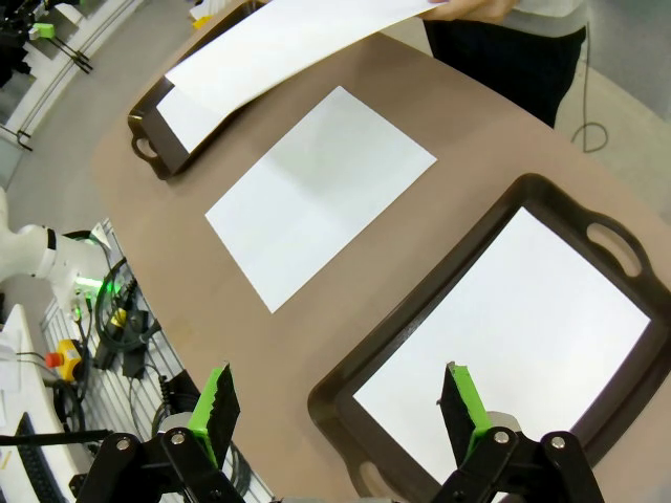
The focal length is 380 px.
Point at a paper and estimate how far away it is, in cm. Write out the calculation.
Position in the image: (341, 167)
Endpoints: (238, 263), (388, 122)
Span in pixels = √((388 - 238)² + (263 - 122)²) = 206 px
True span ≈ 29.4 cm
Depth = focal length · true span / span in pixels = 380 · 29.4 / 206 = 54.2 cm
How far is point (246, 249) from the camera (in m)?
0.528
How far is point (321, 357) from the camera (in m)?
0.452
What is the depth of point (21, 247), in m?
0.583
